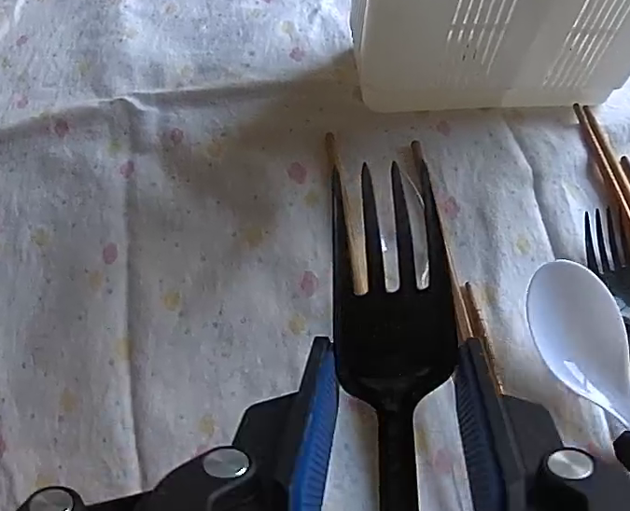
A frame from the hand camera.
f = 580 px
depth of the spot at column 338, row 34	10.9 in
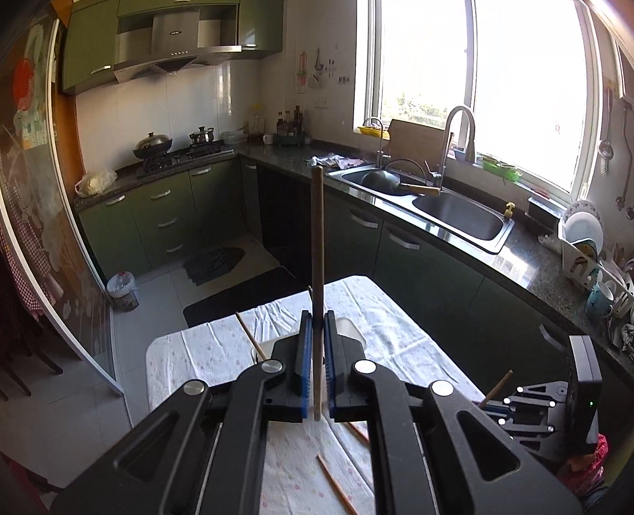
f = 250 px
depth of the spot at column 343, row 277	46.5 in
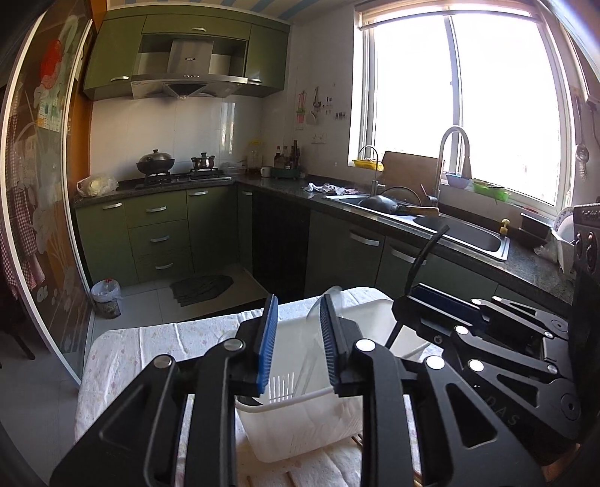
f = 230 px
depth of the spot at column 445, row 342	3.8 in
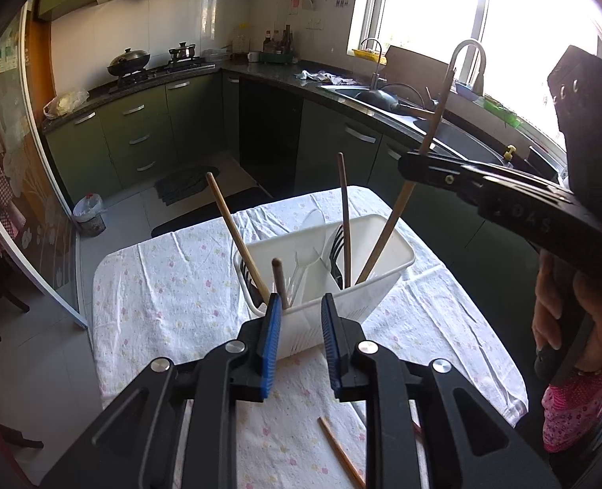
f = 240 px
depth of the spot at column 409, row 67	34.7 in
